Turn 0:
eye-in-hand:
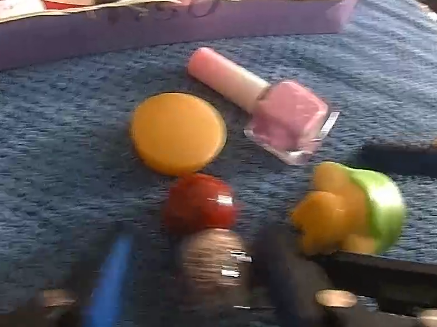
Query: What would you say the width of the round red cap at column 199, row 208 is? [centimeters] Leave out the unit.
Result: 2.5
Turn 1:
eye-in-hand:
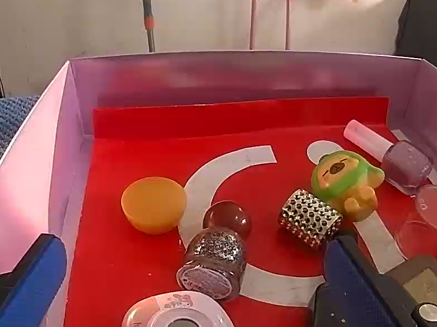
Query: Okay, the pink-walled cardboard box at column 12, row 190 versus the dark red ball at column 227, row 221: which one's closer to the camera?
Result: pink-walled cardboard box
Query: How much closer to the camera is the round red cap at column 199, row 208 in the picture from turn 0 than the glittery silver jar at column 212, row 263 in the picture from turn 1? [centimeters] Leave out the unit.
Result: 3.6
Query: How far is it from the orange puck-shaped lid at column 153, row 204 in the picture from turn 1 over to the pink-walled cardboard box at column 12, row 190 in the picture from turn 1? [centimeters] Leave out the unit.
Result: 8.0
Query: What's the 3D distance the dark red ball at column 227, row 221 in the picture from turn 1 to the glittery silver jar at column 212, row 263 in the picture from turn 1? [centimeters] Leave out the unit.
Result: 3.1
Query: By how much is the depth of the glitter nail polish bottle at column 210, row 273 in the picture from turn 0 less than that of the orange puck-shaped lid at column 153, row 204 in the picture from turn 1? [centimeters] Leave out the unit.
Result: 9.5
